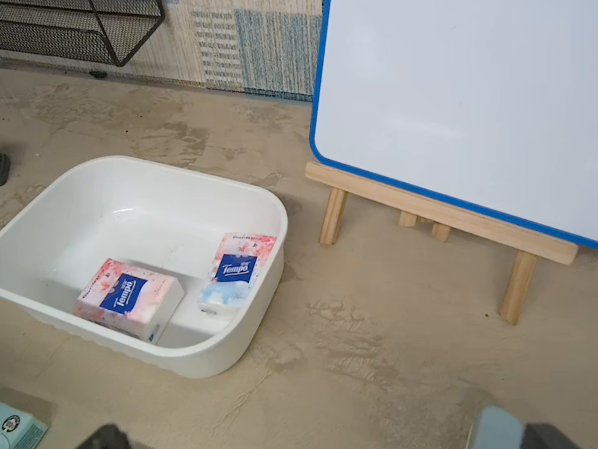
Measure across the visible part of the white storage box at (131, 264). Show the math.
Actual span ≈ 17.6 cm
Edges: (101, 346), (170, 165)
Span in the image = sqrt((170 - 101)^2 + (346 - 165)^2) = 194 px
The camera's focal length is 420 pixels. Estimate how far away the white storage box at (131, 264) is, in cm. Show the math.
Distance = focal length * actual span / span in the image = 420 * 17.6 / 194 = 38.1 cm
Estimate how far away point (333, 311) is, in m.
0.38
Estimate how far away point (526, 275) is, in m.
0.34
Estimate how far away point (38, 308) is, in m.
0.31
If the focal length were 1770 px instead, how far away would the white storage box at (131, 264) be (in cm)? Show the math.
Distance = focal length * actual span / span in the image = 1770 * 17.6 / 194 = 160.6 cm
